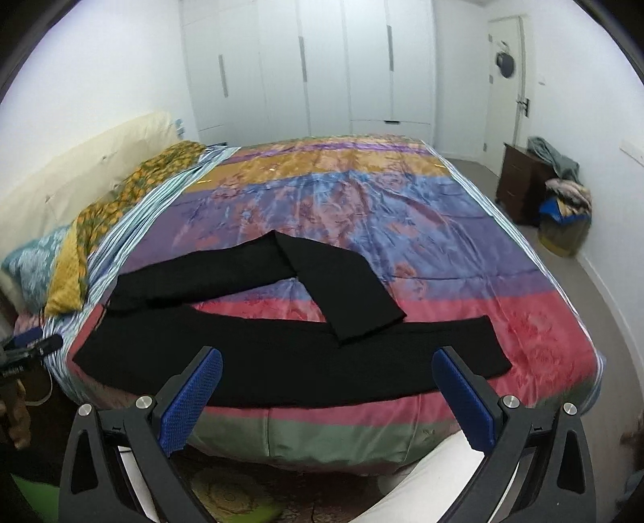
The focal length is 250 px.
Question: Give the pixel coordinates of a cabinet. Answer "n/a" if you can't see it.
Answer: [519, 181]

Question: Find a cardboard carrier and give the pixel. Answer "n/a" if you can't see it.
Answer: n/a

